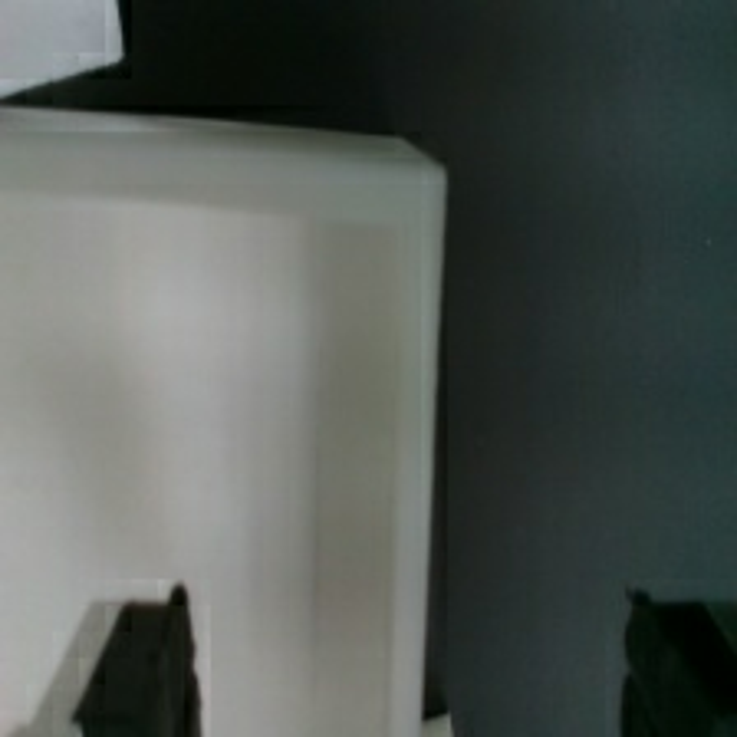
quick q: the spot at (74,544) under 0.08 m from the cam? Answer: No
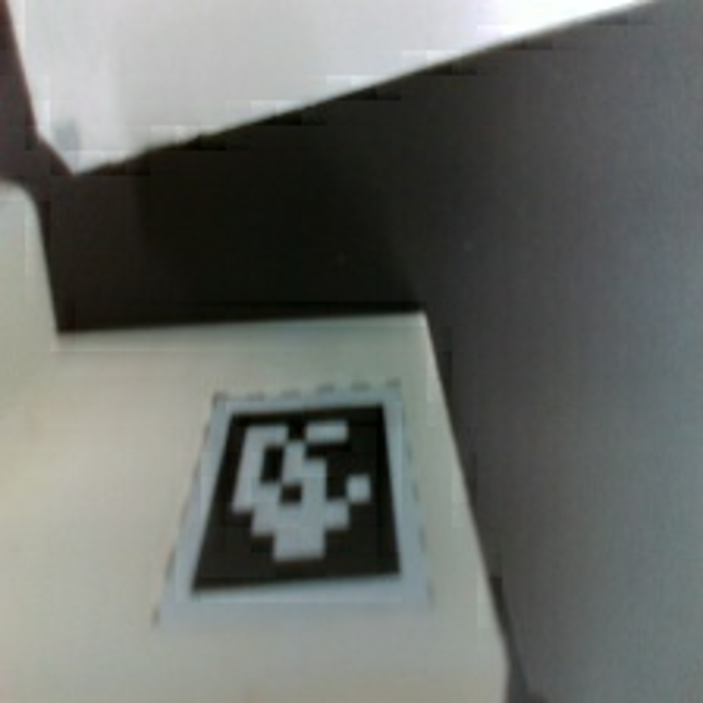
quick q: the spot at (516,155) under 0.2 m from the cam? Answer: Yes
